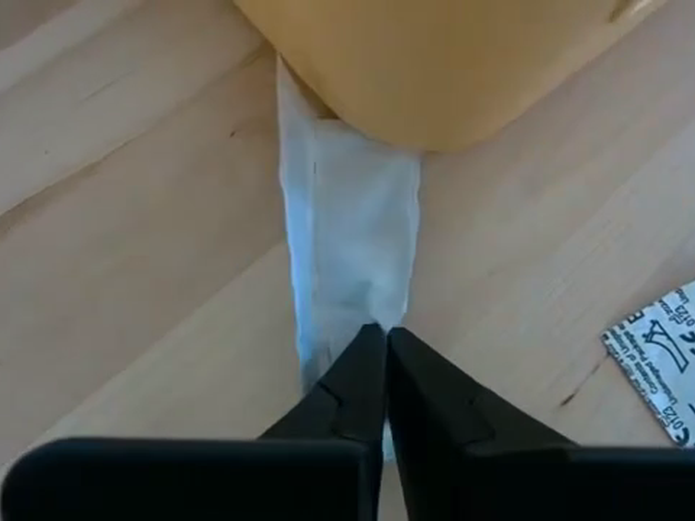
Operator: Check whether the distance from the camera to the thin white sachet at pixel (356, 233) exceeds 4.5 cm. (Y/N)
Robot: Y
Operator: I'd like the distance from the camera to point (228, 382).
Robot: ~10.2 cm
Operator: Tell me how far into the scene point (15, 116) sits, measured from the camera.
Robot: ~11.4 cm
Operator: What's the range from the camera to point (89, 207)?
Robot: ~11.0 cm
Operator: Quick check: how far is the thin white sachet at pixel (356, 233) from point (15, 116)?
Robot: ~9.0 cm
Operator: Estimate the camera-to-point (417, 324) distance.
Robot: ~10.6 cm
